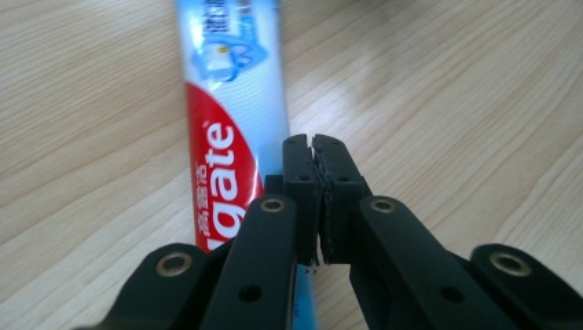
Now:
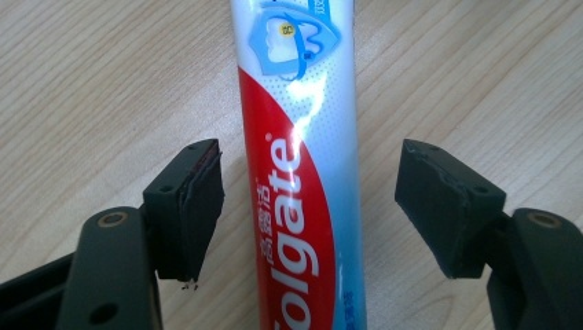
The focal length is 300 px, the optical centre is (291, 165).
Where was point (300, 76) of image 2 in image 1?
[233, 78]
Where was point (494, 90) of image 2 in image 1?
[406, 123]
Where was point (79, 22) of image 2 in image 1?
[56, 41]
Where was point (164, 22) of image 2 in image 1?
[131, 49]
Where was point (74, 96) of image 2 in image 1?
[31, 95]
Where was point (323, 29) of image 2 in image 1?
[253, 48]
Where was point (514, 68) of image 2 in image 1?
[421, 108]
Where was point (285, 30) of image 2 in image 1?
[221, 50]
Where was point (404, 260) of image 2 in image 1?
[330, 273]
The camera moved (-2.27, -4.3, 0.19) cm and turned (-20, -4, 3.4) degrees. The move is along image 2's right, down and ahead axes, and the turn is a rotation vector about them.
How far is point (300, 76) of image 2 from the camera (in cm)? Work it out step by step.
Match in image 1: (233, 78)
Lens distortion: small
Without the rotation = (233, 78) rotated by (20, 4, -3.4) degrees = (237, -48)
Disparity in y = -48 - 76 = -124 px
Pixels from centre = -48 - 165 = -213 px
Depth = (focal length * move down - pixels from centre * move ahead) / disparity = (300 * (-4.3) - (-213) * 0.19) / (-124) = (-1290 - (-40.47)) / (-124) = -1249.53 / (-124) = 10.1 cm
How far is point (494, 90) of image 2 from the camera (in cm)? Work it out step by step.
Match in image 1: (406, 123)
Lens distortion: small
Without the rotation = (406, 123) rotated by (20, 4, -3.4) degrees = (441, -7)
Disparity in y = -7 - 90 = -97 px
Pixels from centre = -7 - 165 = -172 px
Depth = (focal length * move down - pixels from centre * move ahead) / disparity = (300 * (-4.3) - (-172) * 0.19) / (-97) = (-1290 - (-32.68)) / (-97) = -1257.32 / (-97) = 13.0 cm
